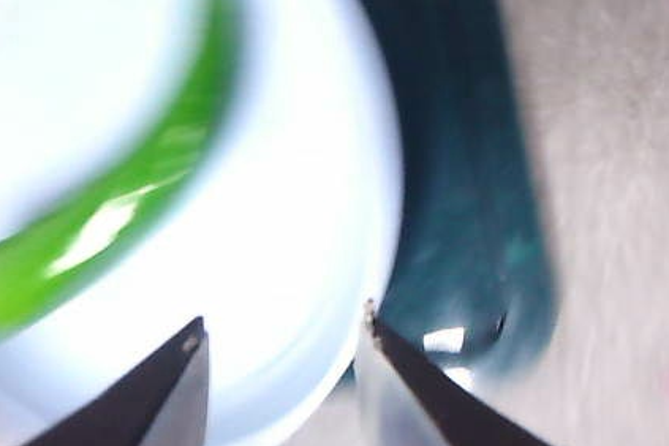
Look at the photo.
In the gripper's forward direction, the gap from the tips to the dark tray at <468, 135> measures 3 inches.
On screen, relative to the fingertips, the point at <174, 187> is higher.
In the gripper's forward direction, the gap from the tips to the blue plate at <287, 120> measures 4 inches.
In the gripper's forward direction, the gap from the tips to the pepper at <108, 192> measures 4 inches.
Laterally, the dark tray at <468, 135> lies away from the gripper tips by 2 inches right.
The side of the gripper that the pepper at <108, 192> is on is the left.
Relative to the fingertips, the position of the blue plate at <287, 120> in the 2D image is higher.
